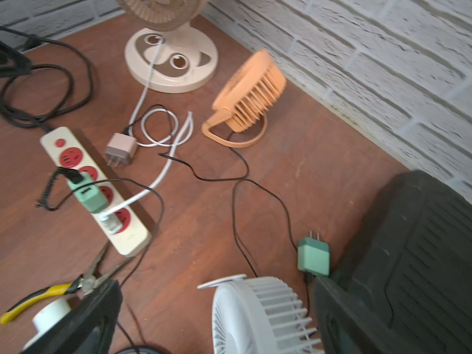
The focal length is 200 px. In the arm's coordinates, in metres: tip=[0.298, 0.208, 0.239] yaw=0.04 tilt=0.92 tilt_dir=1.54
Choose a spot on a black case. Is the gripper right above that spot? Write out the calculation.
Black case: at (438, 264)
Where the gripper would land: (204, 285)
Gap right in the picture ≈ 0.312 m
Gap up in the picture ≈ 0.026 m
Picture right, in the arm's axes = (cos(yaw), sin(yaw)) = (cos(0.04), sin(0.04)) = (0.999, 0.040)
Picture up, in the arm's axes = (-sin(yaw), cos(yaw)) = (-0.040, 0.999)
Move = gap right × picture right + gap up × picture up = 0.312 × (0.999, 0.040) + 0.026 × (-0.040, 0.999) = (0.311, 0.038) m
Goal = tip + move = (0.298, 0.208) + (0.311, 0.038) = (0.609, 0.246) m
Length of the move = √(0.311² + 0.038²) = 0.313 m
Lined up (within 0.02 m)? 0.313 ≥ 0.02, so no
